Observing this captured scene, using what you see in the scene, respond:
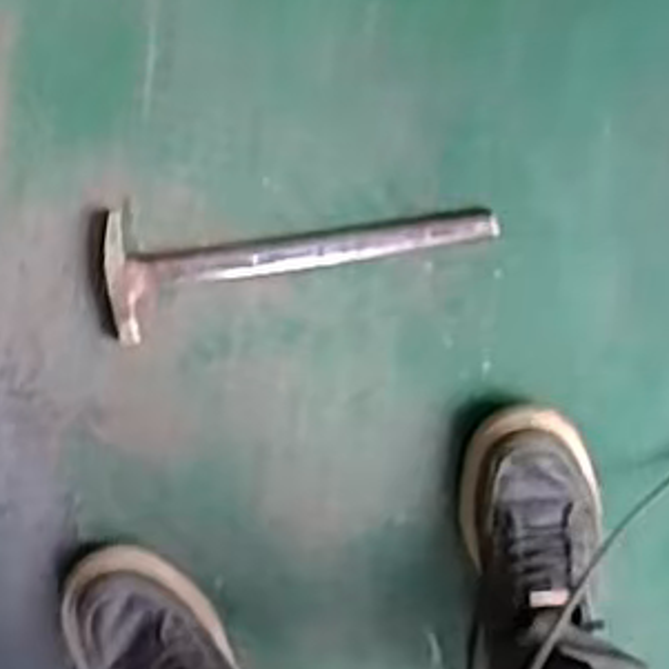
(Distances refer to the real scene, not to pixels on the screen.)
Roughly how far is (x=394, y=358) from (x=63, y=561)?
302 millimetres

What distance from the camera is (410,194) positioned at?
106.9 cm

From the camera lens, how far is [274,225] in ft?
3.505

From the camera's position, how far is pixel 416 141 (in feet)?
3.490

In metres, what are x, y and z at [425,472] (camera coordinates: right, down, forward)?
(0.072, 0.109, 1.117)

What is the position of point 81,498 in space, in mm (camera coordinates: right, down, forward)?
(-196, 127, 1097)

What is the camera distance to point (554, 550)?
1.050 meters

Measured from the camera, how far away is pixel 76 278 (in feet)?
3.464

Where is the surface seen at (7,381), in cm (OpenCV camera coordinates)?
(-24.8, 3.5, 107.0)

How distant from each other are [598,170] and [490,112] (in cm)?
9.7

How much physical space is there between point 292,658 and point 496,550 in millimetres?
193

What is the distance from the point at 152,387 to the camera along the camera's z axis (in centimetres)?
108.0

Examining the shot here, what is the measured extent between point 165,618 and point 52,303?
0.251m

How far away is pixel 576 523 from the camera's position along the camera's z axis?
1.071m

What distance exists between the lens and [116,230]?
3.438 feet

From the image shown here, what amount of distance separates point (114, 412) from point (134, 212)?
15.6 cm

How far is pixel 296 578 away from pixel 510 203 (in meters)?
0.343

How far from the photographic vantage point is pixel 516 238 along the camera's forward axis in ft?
3.559
